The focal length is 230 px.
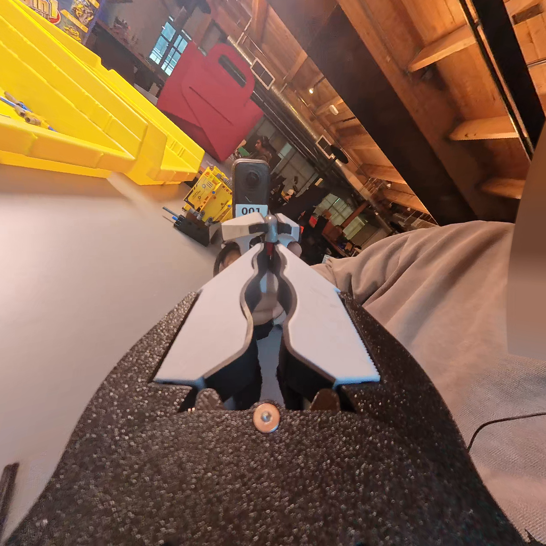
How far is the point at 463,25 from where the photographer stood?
8.302ft

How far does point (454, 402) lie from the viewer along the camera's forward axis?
20.9 cm

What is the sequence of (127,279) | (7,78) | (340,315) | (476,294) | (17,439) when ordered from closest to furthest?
(340,315)
(17,439)
(127,279)
(476,294)
(7,78)

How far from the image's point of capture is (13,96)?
1.069 ft

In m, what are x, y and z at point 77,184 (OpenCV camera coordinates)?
(-0.243, -0.110, 0.286)

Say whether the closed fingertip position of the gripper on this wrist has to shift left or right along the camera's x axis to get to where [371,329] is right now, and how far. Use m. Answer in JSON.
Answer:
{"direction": "right", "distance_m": 0.034}

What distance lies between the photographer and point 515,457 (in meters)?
0.17

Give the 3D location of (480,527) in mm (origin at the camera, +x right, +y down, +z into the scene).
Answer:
(35, 43, 39)

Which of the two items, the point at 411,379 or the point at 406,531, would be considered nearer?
the point at 406,531

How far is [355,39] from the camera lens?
3048 millimetres

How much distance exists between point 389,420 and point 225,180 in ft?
1.35

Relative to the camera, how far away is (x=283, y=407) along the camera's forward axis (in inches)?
9.63

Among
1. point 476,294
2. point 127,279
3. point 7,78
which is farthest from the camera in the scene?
point 7,78

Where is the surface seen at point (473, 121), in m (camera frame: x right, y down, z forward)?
(2.891, -2.181, 3.306)

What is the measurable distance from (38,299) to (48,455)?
0.10 meters

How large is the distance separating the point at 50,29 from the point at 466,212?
18.006 feet

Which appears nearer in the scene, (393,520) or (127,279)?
(393,520)

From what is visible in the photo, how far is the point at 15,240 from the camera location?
7.00 inches

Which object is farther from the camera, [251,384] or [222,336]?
[251,384]

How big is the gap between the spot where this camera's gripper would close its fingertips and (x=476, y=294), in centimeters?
26.0

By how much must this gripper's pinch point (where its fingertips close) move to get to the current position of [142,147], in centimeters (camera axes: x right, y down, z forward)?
(-21.1, -18.9, 21.9)

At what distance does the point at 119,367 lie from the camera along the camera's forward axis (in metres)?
0.07

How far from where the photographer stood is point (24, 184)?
0.23 metres

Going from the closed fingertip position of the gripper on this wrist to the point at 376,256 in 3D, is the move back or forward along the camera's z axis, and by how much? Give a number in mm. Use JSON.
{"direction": "forward", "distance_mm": 245}

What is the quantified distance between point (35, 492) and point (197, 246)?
0.32 meters

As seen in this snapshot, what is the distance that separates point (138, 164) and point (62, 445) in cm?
40.0

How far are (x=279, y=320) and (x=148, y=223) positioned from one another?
0.24 meters
